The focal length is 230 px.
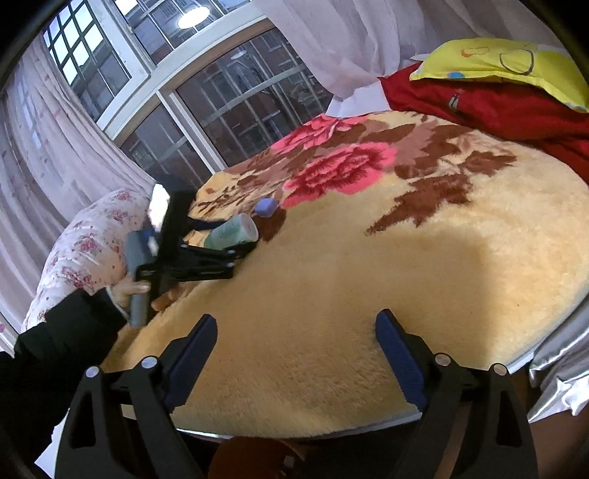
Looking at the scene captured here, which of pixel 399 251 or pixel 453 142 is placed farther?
pixel 453 142

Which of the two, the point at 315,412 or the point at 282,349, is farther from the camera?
the point at 282,349

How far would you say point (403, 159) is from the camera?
28.2cm

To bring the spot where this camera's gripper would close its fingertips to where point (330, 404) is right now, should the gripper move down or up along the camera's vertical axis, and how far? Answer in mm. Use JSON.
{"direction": "down", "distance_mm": 44}

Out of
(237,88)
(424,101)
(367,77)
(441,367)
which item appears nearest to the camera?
(441,367)

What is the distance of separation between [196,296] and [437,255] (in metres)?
0.258

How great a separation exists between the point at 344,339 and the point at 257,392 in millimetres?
66

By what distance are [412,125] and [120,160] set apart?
87.0cm

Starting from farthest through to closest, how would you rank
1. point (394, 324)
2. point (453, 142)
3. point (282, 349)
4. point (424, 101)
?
point (424, 101) > point (453, 142) > point (282, 349) > point (394, 324)

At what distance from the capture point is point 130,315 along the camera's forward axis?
239 mm

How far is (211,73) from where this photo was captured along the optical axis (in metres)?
0.558

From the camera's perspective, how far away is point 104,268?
0.462 meters

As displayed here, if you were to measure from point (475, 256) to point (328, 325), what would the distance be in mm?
100

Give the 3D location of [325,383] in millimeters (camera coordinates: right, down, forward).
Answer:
(16, 71, 111)

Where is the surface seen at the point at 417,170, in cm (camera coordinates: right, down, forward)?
(15.7, -11.1, 24.9)

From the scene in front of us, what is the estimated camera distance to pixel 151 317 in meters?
0.267

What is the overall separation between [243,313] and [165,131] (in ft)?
2.816

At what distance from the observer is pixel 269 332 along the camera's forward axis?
0.507 ft

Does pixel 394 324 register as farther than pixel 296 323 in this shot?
No

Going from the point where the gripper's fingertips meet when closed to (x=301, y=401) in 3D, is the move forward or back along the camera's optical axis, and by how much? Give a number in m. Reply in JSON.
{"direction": "back", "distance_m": 0.019}

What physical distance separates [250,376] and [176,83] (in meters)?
0.783

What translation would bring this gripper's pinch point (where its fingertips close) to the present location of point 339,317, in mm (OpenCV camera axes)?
(25, 1, 4)

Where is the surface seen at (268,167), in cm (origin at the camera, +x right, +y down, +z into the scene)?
(-7.3, -22.7, 55.0)

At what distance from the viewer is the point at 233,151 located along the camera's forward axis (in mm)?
767

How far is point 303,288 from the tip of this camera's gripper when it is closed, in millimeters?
43

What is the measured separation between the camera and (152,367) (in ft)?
0.203

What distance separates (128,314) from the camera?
9.39 inches
